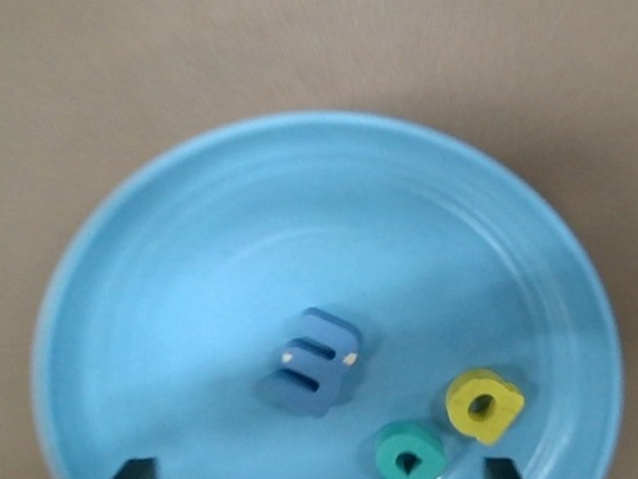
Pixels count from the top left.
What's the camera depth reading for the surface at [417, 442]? 21.7 cm
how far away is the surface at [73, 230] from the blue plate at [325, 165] 9.8 cm
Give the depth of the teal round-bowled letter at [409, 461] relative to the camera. 22.4 cm
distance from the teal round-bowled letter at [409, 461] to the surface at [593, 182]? 12.3 cm
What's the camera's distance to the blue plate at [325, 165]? 19.7 cm
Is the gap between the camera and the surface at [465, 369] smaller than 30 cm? yes
